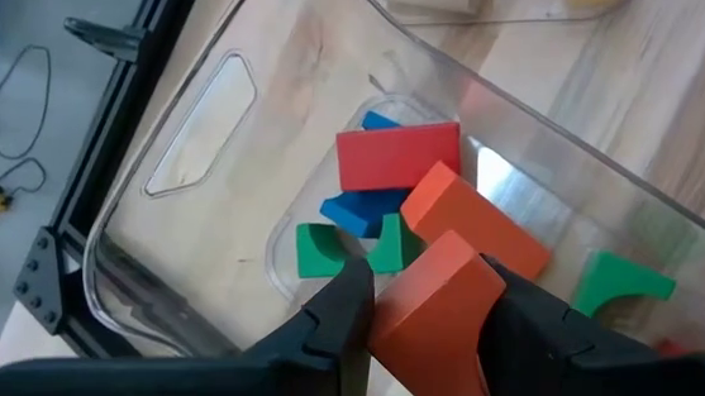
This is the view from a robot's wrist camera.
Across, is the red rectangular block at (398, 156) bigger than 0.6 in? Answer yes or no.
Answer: Yes.
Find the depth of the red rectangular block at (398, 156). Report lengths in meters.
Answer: The camera is 0.203 m from the red rectangular block at (398, 156).
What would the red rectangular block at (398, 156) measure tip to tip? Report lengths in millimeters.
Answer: It's 61 mm long.
